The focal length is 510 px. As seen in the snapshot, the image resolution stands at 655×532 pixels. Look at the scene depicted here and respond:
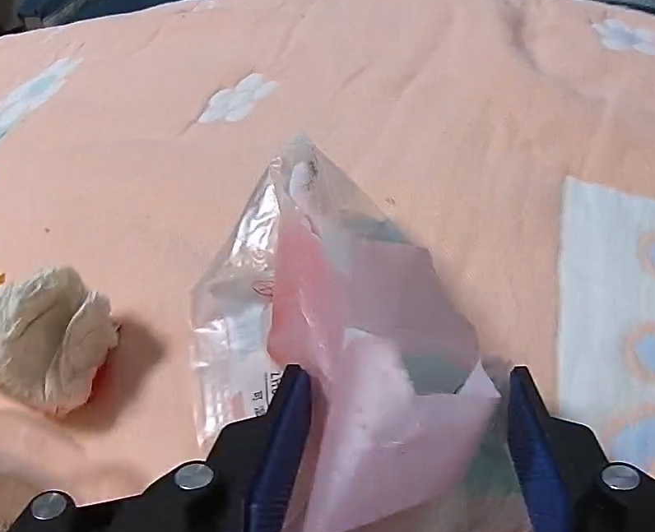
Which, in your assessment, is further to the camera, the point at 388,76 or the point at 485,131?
the point at 388,76

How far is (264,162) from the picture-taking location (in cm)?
22.7

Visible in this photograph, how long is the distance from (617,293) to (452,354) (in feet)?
0.256

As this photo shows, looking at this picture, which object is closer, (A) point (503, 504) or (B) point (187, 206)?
(A) point (503, 504)

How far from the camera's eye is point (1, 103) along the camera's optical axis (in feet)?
1.340

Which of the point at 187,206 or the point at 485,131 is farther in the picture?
the point at 187,206

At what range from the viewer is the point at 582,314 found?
0.145m

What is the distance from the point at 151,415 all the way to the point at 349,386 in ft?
0.317

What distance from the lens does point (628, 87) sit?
7.79 inches

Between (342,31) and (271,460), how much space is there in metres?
0.266

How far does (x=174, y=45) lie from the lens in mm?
340

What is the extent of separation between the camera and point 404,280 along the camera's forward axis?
119mm

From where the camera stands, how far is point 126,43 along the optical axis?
0.377 metres

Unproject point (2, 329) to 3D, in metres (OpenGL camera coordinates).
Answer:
(-0.110, -0.021, -0.144)

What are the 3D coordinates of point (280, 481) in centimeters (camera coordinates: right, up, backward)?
(-1.0, -3.9, -8.6)

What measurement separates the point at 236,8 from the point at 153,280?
249mm

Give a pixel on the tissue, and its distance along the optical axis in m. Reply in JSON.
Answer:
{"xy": [40, 340], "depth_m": 0.149}

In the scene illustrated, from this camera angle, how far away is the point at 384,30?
10.78 inches

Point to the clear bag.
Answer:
(352, 377)
